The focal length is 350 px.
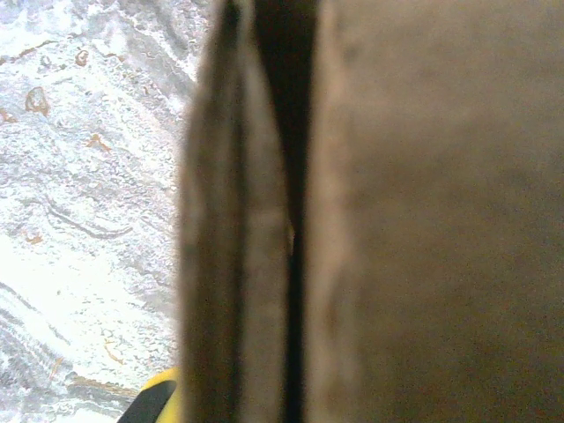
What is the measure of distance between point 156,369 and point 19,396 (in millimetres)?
77

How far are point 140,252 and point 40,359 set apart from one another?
80 millimetres

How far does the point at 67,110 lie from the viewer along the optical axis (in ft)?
0.61

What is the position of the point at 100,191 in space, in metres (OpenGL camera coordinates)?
(-0.099, 0.011, -0.183)

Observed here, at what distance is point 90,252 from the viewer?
0.18 meters

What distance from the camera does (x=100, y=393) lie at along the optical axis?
0.18 m

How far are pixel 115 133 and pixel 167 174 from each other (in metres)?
0.04

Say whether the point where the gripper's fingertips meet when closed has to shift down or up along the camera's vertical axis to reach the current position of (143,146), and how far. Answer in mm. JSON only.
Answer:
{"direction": "up", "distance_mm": 69}

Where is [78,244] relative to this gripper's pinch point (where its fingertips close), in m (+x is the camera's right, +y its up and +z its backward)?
(-0.112, 0.018, -0.090)

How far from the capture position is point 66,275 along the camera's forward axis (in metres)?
0.18

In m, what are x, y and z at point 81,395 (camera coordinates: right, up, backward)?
(-0.108, -0.097, -0.181)

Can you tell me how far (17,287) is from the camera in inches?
7.28

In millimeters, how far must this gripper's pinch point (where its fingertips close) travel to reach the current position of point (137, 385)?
129

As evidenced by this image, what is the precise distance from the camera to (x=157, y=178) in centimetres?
18.1

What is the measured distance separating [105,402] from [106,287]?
6.0 centimetres

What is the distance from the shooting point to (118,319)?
7.09 inches

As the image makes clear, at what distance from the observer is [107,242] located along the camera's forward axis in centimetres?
18.2

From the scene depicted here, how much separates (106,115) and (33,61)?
2.07 inches

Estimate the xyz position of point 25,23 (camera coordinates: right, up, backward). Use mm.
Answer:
(-144, 104, -189)

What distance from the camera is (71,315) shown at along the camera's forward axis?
182 mm

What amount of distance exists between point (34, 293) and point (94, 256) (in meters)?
0.04
